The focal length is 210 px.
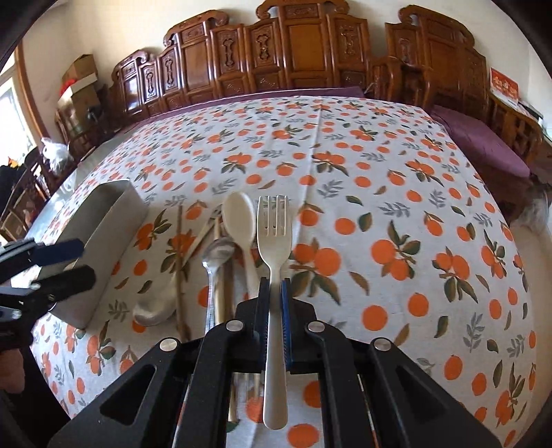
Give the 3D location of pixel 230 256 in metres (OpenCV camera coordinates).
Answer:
(-0.040, 0.021, 0.189)

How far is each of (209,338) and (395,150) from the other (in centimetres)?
34.3

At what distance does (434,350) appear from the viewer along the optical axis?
0.11 meters

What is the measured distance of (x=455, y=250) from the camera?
15.7 cm

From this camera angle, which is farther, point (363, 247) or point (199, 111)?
point (199, 111)

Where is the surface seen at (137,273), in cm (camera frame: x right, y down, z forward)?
(-15.4, 4.6, 19.9)

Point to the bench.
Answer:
(480, 141)

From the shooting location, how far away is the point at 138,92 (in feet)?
3.84

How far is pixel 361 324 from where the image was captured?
13.9cm

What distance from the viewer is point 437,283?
14.3cm

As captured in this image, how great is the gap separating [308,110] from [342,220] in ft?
1.12

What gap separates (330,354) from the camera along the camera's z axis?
6.2 centimetres

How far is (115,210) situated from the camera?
0.20m

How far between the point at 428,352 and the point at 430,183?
0.21 m

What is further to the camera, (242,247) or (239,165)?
(239,165)

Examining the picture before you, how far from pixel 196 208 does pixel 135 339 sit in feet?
0.55

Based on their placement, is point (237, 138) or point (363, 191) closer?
point (363, 191)

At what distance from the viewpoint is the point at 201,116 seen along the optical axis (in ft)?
1.73

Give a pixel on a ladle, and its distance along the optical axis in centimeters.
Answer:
(154,310), 16.0 centimeters
